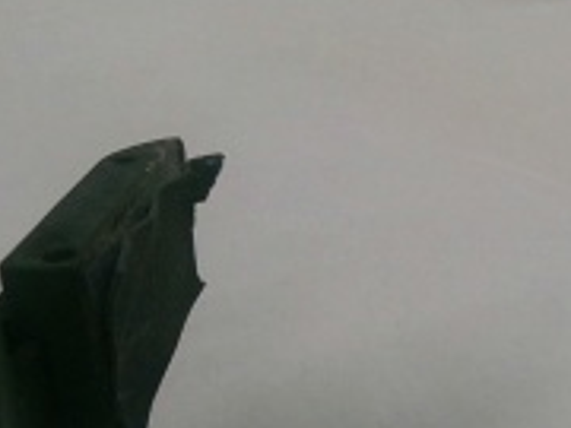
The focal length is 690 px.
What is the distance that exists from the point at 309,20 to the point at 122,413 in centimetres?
20.0

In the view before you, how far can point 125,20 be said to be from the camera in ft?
0.81

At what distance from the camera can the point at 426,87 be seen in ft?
0.76

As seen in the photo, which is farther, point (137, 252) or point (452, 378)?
point (452, 378)

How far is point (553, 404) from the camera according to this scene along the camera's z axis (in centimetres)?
14.8

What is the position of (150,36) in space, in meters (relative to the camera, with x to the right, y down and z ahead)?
(-0.045, -0.060, 0.242)

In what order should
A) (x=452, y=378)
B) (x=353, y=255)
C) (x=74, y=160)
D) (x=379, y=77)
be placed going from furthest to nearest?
(x=379, y=77) → (x=74, y=160) → (x=353, y=255) → (x=452, y=378)

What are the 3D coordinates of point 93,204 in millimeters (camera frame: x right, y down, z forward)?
(-24, -1, 90)

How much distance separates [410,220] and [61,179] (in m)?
0.09

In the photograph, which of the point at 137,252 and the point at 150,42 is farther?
the point at 150,42

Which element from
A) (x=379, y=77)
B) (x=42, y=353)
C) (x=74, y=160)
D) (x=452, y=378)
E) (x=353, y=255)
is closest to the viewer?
(x=42, y=353)

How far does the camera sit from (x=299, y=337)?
15.8 cm

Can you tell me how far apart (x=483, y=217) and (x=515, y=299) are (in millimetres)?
29

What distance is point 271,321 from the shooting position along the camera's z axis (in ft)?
0.53

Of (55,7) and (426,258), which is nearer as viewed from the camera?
(426,258)

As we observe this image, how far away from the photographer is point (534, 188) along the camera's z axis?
0.20 m

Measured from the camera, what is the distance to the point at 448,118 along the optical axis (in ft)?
0.72

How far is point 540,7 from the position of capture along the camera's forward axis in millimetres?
275

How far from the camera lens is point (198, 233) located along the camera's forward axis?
0.589ft

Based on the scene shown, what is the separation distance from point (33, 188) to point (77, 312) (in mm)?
120

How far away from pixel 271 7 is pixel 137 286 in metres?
0.19

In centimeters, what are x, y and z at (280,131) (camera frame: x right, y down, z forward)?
(-0.1, -2.5, 21.0)

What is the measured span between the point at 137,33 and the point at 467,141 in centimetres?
11.8
